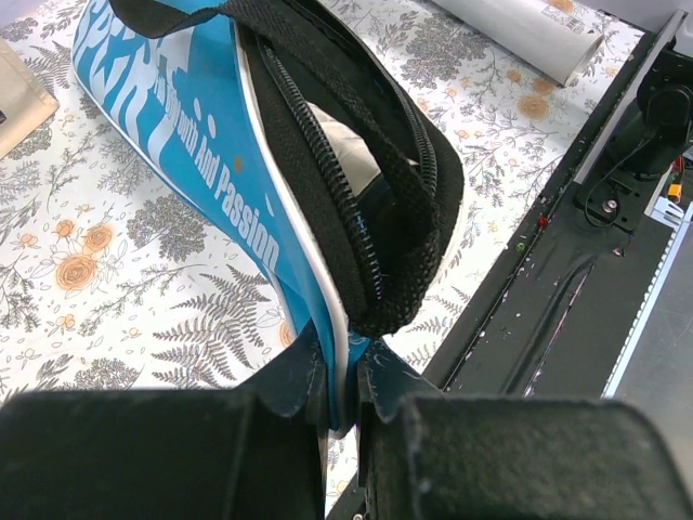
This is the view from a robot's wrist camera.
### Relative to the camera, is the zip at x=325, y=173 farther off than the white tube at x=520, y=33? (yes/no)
No

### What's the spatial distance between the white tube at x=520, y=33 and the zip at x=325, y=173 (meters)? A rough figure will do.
0.55 m

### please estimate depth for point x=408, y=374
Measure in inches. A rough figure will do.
3 in

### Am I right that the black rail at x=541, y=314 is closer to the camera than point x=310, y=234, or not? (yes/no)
No

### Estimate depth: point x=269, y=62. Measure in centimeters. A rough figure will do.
13 cm

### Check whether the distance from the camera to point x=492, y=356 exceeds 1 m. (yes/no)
No

